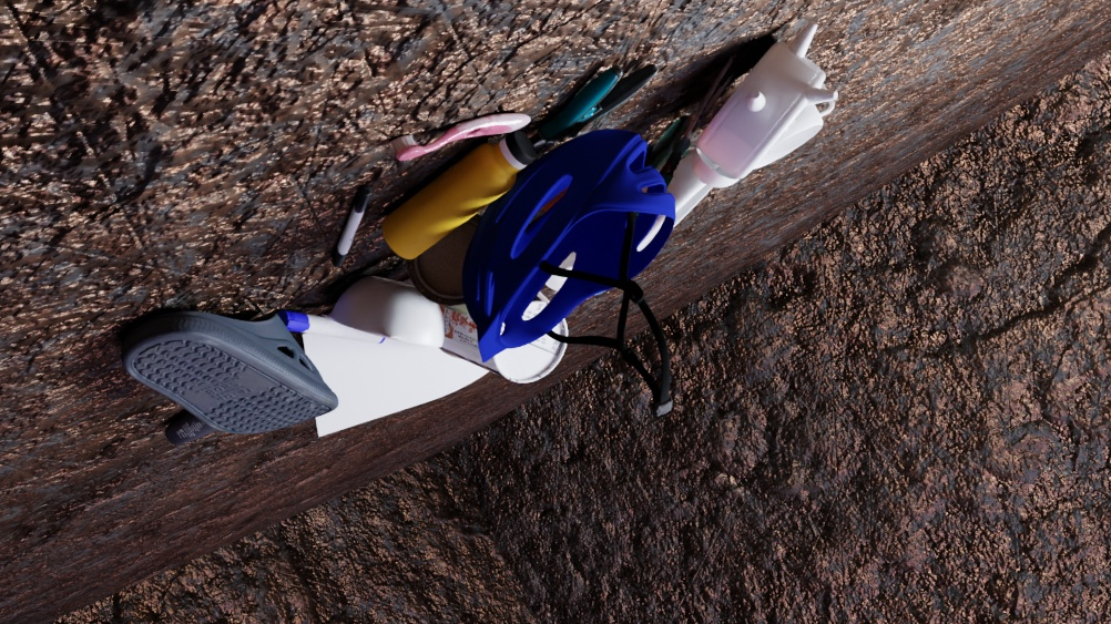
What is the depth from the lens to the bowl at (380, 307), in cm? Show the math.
Opposite edges: (335, 303), (443, 333)
Physical size parallel to the image plane ≈ 11.1 cm
Apparent size = √((443 - 335)² + (333 - 303)²) = 112 px
Focal length ≈ 1020 px
Depth = focal length × physical size / apparent size = 1020 × 11.1 / 112 = 101.1 cm
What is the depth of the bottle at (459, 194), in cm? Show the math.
Opposite edges: (390, 247), (529, 140)
Physical size parallel to the image plane ≈ 14.4 cm
Apparent size = √((529 - 390)² + (247 - 140)²) = 175 px
Depth = focal length × physical size / apparent size = 1020 × 14.4 / 175 = 83.9 cm
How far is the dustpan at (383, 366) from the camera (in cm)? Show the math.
Opposite edges: (316, 428), (487, 371)
Physical size parallel to the image plane ≈ 20.7 cm
Apparent size = √((487 - 316)² + (428 - 371)²) = 180 px
Depth = focal length × physical size / apparent size = 1020 × 20.7 / 180 = 117.3 cm
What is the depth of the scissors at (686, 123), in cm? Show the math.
Opposite edges: (735, 60), (646, 161)
Physical size parallel to the image plane ≈ 13.2 cm
Apparent size = √((735 - 646)² + (161 - 60)²) = 135 px
Depth = focal length × physical size / apparent size = 1020 × 13.2 / 135 = 99.7 cm
